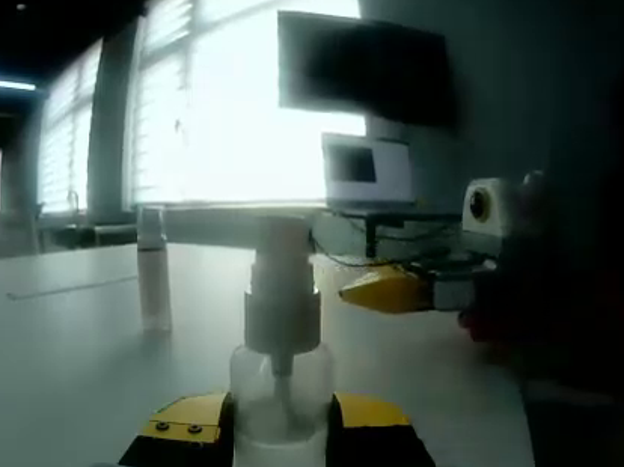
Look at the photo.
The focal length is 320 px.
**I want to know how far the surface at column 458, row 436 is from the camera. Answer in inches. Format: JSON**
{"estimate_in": 5.3}

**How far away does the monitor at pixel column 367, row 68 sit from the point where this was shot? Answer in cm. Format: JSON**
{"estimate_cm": 92.4}

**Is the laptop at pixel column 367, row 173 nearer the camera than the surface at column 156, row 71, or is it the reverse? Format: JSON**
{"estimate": "laptop at pixel column 367, row 173"}

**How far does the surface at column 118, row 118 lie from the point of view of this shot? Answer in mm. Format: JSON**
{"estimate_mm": 2093}

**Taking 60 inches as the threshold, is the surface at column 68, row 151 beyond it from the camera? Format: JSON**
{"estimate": true}

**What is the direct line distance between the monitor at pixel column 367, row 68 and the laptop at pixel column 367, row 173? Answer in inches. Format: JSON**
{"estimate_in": 13.6}

